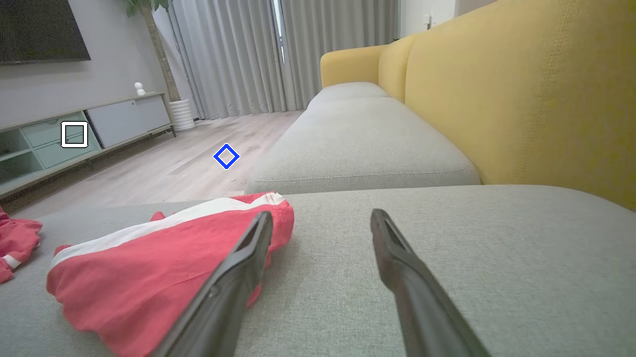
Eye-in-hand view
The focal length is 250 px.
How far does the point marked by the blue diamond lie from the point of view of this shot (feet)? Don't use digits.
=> Six feet
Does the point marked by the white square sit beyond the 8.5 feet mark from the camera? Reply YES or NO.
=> NO
